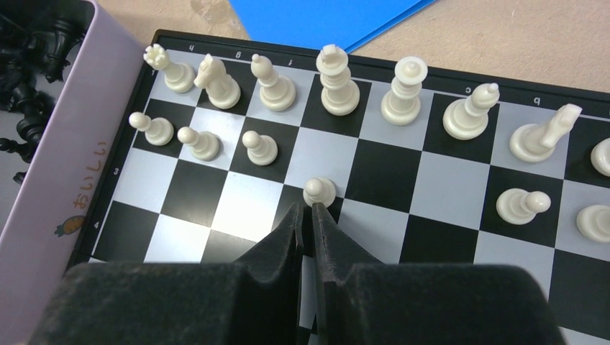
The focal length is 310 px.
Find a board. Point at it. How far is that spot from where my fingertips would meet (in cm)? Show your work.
Where the fingertips would meet: at (307, 209), depth ≈ 15.0 cm
Board: at (183, 210), depth ≈ 16.6 cm
Ahead = object depth - fingertip depth = 16.6 - 15.0 = 1.6 cm
Right of the fingertips ≈ -6.7 cm
Down from the fingertips ≈ 0.2 cm
Distance = √(ahead² + right² + down²) = √(1.6² + (-6.7)² + 0.2²) = 6.9 cm
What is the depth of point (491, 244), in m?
0.139
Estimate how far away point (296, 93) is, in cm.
16.9
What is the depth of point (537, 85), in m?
0.150
